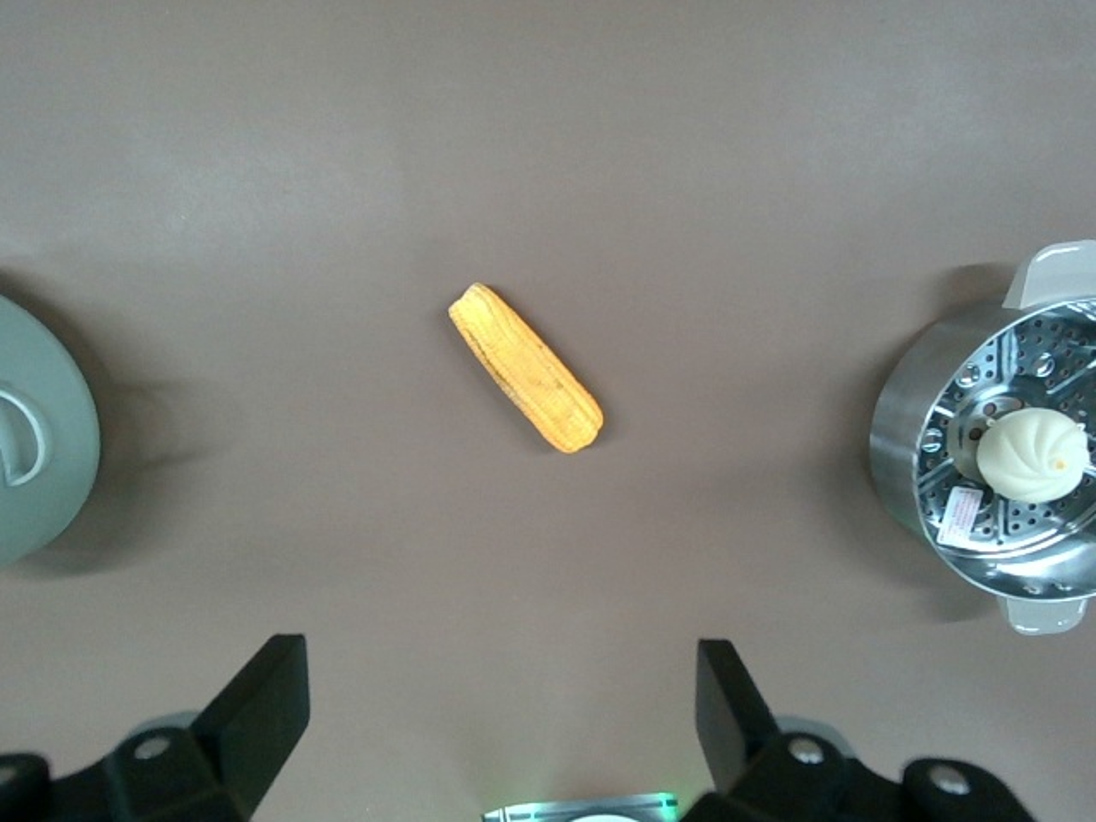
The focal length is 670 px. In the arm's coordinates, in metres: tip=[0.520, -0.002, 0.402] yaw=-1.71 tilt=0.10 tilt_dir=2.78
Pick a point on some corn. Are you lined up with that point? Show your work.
Corn: pixel (504, 343)
Spot straight below the gripper: (543, 393)
Error right in the image ~ -0.029 m
Error up in the image ~ 0.039 m
Image right, in the arm's axes = (cos(yaw), sin(yaw)) = (cos(-1.71), sin(-1.71)) = (-0.139, -0.990)
Image up, in the arm's axes = (-sin(yaw), cos(yaw)) = (0.990, -0.139)
Move = error right * image right + error up * image up = -0.029 * (-0.139, -0.990) + 0.039 * (0.990, -0.139) = (0.043, 0.023) m
Target = tip + move = (0.520, -0.002) + (0.043, 0.023) = (0.563, 0.021) m
Distance to move = sqrt(0.043**2 + 0.023**2) = 0.049 m
Lined up (within 0.02 m)? 0.049 >= 0.02, so no
